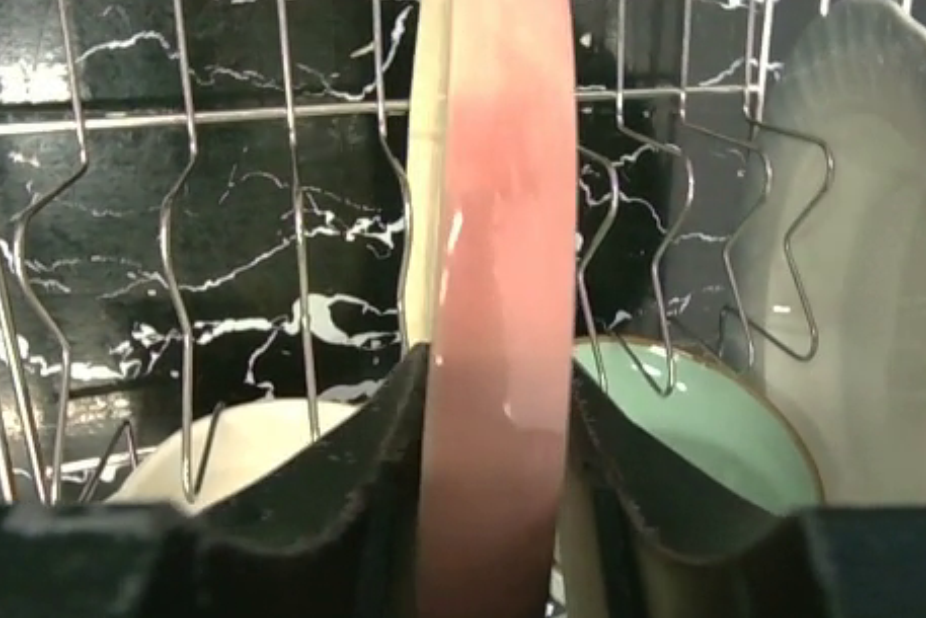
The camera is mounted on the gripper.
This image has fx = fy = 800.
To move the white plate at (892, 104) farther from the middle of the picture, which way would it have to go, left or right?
right
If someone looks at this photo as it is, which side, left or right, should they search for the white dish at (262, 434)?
left
